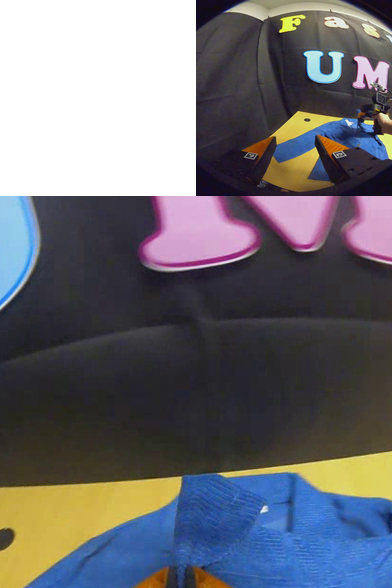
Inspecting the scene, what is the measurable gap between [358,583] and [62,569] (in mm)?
351

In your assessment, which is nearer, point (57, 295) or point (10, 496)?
point (57, 295)

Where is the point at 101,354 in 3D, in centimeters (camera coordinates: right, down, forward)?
(-11.2, -5.4, 35.3)

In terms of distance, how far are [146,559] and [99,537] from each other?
0.263ft

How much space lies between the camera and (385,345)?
12.66 inches

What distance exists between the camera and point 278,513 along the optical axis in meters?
0.354

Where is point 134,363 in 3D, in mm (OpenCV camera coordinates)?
(-73, -40, 360)

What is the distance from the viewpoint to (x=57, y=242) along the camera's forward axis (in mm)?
274

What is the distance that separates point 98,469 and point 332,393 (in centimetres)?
37.9

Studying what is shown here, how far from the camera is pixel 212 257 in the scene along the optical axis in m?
0.289

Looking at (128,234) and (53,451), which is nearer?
(128,234)

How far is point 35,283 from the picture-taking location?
297mm

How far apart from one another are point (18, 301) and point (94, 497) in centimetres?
35.6

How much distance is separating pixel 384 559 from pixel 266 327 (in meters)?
0.309

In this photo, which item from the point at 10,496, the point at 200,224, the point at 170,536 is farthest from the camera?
the point at 10,496

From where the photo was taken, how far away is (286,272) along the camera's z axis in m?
0.291

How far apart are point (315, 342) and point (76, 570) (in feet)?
1.420

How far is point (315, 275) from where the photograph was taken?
11.34 inches

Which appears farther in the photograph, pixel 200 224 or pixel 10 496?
pixel 10 496

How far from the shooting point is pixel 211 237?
27.7 centimetres

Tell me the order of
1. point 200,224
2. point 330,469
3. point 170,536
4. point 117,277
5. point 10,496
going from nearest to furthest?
point 200,224
point 117,277
point 170,536
point 330,469
point 10,496

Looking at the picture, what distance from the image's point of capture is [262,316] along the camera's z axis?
1.058ft

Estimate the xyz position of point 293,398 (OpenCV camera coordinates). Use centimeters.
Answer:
(12.5, 0.6, 37.8)
